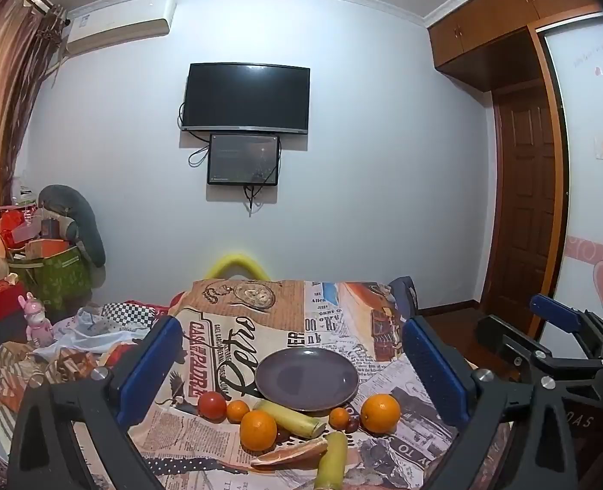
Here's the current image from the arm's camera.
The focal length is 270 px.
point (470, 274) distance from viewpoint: 204.6 centimetres
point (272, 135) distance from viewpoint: 139.7 centimetres
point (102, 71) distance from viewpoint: 109.9 centimetres
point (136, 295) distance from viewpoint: 143.9 centimetres
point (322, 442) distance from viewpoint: 26.1 centimetres
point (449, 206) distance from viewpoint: 183.9 centimetres
